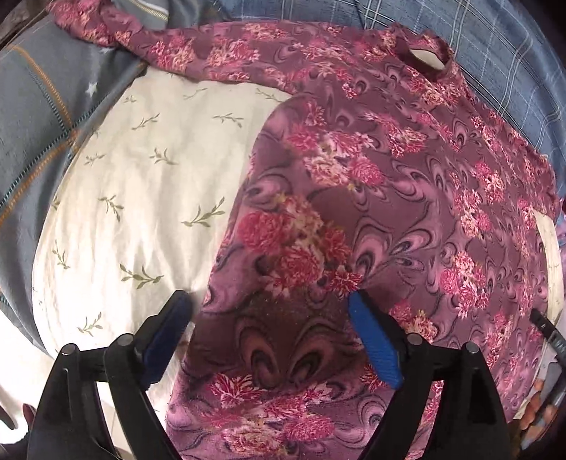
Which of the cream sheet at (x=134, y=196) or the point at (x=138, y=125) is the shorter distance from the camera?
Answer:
The cream sheet at (x=134, y=196) is closer.
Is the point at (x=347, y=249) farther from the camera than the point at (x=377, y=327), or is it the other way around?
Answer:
The point at (x=347, y=249), I'd say.
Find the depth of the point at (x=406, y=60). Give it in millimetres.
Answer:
203 mm or so.
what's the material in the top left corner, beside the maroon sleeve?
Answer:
It's blue denim with orange stitching.
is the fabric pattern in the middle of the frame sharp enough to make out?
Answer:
Yes, reasonably sharp
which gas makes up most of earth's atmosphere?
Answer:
Nitrogen makes up most of Earth's atmosphere.
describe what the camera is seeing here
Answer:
A maroon floral garment is spread over a cream leaf-print cloth, with denim and blue plaid fabric around it and black gripper fingers with blue pads in the foreground.
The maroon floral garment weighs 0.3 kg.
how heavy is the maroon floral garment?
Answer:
It weighs 0.3 kg.
